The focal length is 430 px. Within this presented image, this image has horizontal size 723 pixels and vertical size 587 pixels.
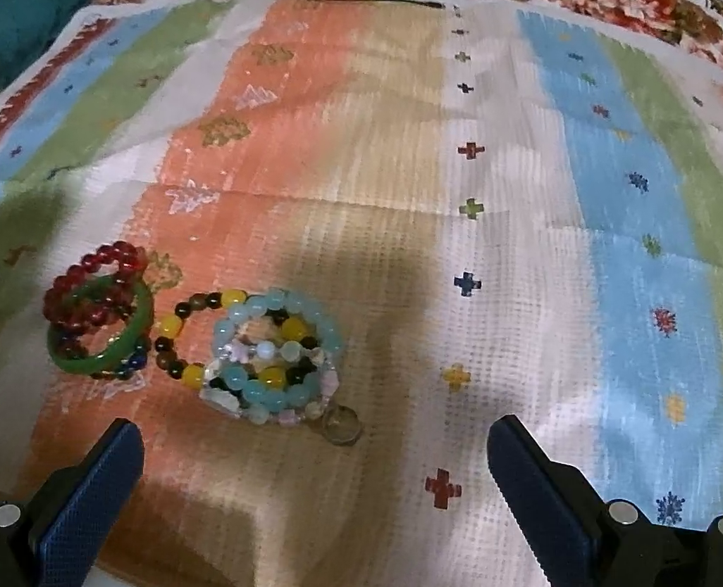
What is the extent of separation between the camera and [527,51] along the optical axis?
0.404 m

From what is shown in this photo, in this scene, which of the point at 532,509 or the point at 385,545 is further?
the point at 385,545

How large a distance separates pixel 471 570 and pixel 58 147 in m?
0.473

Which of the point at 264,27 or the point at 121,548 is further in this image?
the point at 264,27

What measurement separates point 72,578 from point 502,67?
47.5cm

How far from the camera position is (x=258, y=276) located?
24.9 cm

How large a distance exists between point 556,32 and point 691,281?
37.8cm

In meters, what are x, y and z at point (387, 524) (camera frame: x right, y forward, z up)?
(0.013, 0.175, -0.103)

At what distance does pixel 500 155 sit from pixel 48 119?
1.541ft

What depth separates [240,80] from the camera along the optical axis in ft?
1.208

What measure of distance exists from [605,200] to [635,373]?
0.131 metres

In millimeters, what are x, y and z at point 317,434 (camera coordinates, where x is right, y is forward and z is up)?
(-21, 200, -68)

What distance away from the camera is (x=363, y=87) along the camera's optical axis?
355 mm

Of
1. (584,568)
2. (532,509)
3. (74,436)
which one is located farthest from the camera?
(74,436)

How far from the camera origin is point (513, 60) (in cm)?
38.9

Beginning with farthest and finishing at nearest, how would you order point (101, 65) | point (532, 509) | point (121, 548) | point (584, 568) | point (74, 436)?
1. point (101, 65)
2. point (74, 436)
3. point (121, 548)
4. point (532, 509)
5. point (584, 568)

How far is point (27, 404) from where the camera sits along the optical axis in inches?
7.77

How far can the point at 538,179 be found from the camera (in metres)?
0.286

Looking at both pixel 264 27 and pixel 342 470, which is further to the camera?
pixel 264 27

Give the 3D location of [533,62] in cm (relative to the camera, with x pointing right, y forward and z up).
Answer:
(18.8, 39.0, 24.6)

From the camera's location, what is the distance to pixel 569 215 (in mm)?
268

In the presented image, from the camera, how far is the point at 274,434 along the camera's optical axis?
0.656ft

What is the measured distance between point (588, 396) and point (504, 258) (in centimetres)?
9.5
